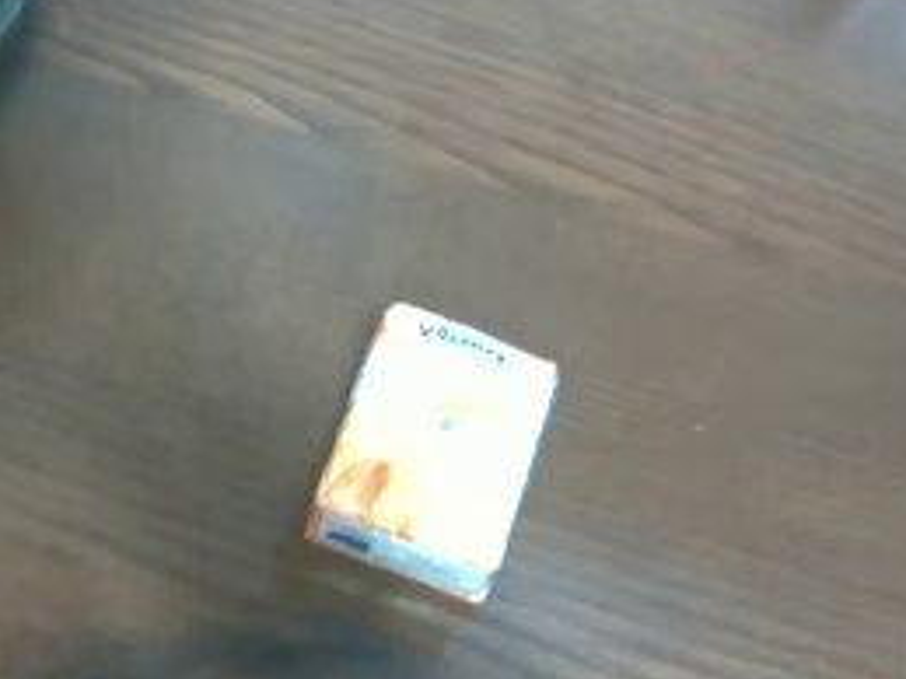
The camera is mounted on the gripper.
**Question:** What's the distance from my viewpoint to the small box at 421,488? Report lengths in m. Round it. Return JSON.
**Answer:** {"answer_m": 0.30}

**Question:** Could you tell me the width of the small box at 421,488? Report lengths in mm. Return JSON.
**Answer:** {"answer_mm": 52}

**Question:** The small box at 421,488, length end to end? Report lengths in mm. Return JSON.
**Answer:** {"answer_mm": 74}

